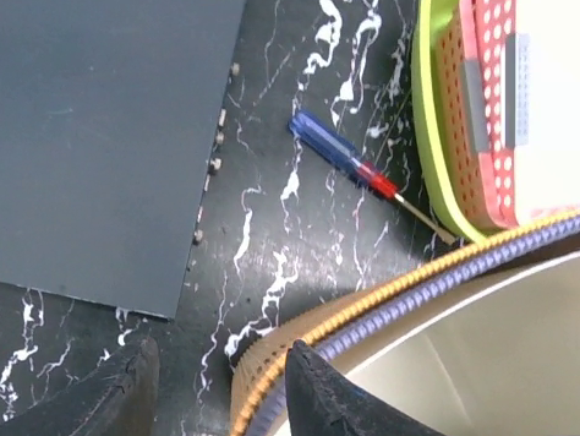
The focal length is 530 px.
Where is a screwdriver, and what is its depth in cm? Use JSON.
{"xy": [315, 134], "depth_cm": 49.8}
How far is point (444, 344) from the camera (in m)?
0.371
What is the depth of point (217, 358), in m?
0.500
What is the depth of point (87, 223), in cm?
45.5
